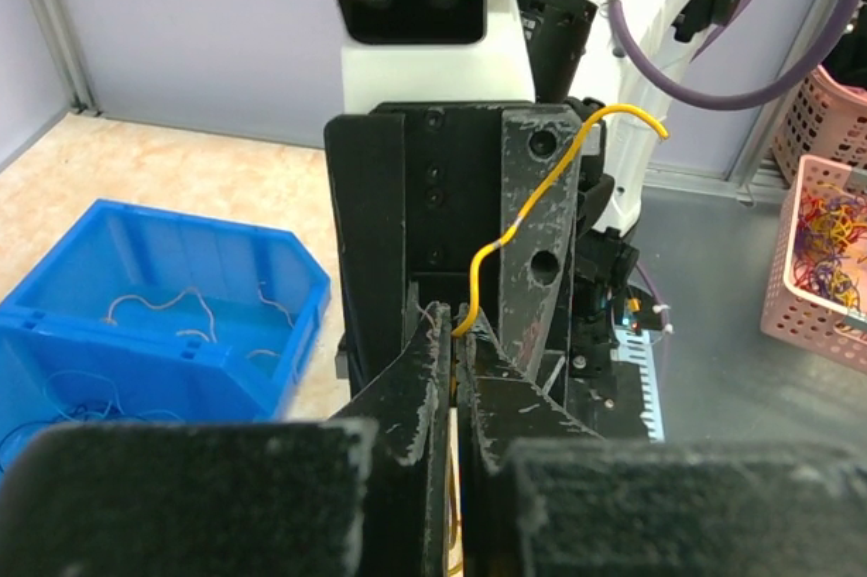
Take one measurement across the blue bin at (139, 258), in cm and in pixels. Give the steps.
True span ≈ 24.9 cm
Edge pixels: (61, 240), (313, 338)
Span in pixels = √((313 − 61)² + (338 − 240)²) = 270 px
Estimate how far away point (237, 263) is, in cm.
62.4
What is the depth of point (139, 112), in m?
0.976
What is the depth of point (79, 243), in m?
0.573
